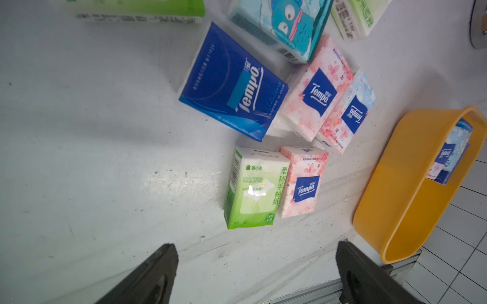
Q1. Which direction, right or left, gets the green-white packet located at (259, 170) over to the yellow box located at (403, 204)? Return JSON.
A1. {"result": "right"}

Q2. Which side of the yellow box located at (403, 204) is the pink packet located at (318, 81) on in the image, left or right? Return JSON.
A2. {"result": "left"}

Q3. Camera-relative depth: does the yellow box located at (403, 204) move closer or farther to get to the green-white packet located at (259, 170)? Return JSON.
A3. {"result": "closer"}

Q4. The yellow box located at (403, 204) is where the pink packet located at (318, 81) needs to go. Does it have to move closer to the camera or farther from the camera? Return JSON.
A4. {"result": "farther"}

